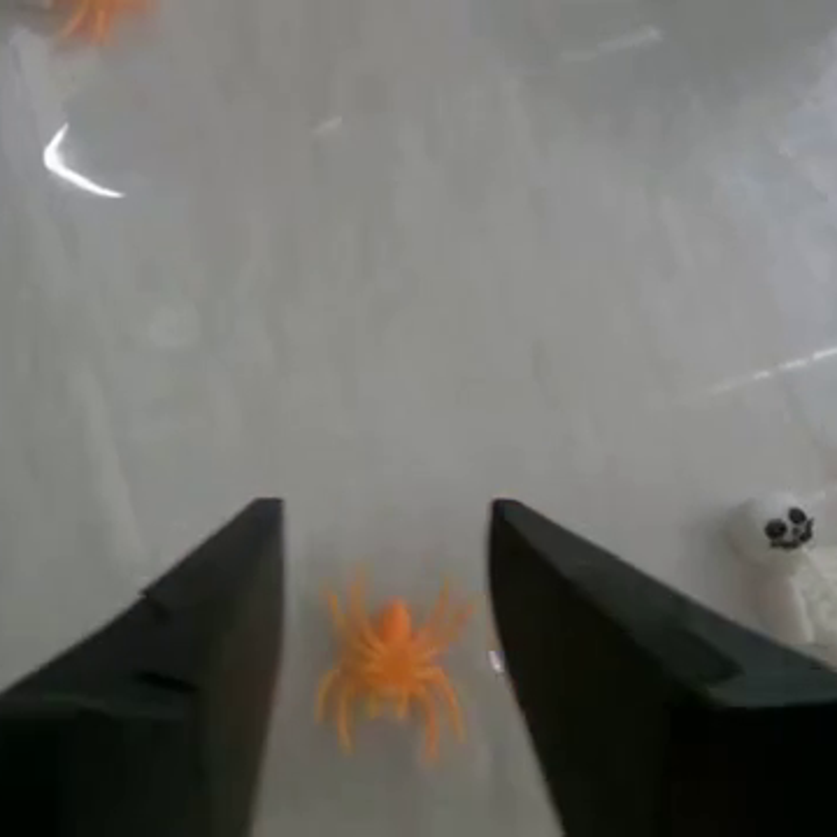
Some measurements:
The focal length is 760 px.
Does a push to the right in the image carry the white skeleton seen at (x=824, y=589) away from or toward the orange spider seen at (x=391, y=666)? away from
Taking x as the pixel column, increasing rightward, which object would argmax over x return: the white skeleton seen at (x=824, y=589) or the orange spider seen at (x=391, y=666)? the white skeleton
